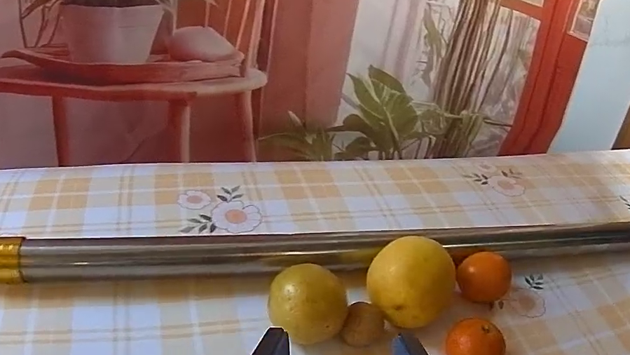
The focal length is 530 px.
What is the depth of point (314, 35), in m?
0.69
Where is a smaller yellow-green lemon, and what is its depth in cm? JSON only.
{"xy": [308, 304], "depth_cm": 28.8}
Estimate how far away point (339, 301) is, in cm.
30.0
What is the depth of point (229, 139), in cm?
75.6
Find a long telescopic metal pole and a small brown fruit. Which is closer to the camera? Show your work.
Long telescopic metal pole: pixel (349, 248), depth ≈ 34.9 cm
Small brown fruit: pixel (364, 323), depth ≈ 30.6 cm
Comparison: 30.6 < 34.9
Answer: small brown fruit
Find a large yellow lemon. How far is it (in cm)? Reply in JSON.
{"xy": [409, 282], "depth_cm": 30.6}
